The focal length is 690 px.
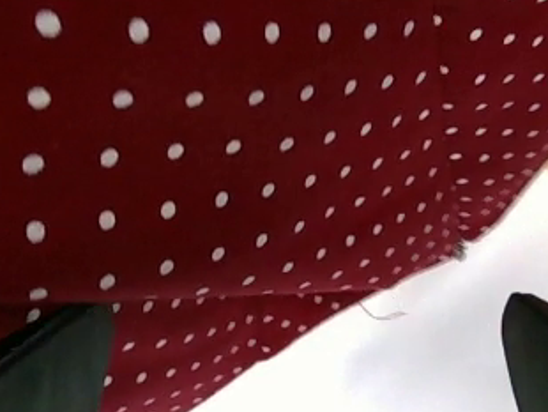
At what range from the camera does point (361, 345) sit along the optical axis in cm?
44.5

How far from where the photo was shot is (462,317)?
0.434 metres

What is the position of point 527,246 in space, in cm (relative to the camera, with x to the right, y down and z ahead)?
(16.5, 2.6, 44.0)

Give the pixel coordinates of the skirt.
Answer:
(182,55)

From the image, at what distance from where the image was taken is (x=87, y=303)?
0.140 metres

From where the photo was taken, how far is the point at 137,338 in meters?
0.163

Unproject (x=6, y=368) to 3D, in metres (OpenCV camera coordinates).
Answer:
(-0.039, 0.024, 0.103)

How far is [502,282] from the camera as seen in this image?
0.436m

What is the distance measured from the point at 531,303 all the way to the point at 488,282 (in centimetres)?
32.0

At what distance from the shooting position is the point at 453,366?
42.5 centimetres

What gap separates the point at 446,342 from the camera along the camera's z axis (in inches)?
16.99

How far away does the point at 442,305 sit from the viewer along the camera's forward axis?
441mm
